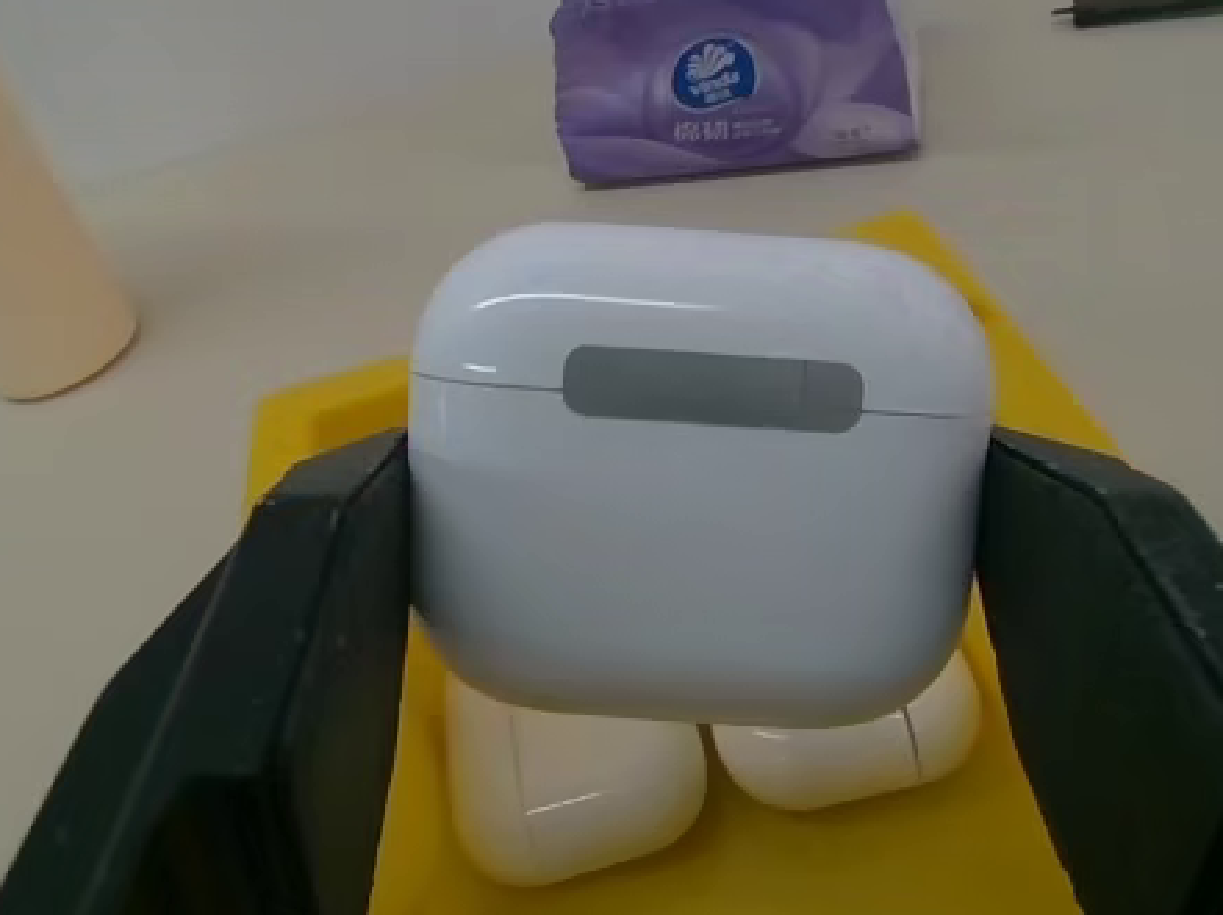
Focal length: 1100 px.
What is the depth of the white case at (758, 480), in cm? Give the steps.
Actual size ≈ 4.7 cm
Edges: (412, 456), (977, 496)
Size in the image = √((977 − 412)² + (496 − 456)²) = 566 px
Depth = focal length × actual size / size in the image = 1100 × 4.7 / 566 = 9.1 cm
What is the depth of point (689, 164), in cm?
34.4
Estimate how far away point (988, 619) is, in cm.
9.4
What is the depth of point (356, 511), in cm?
8.2
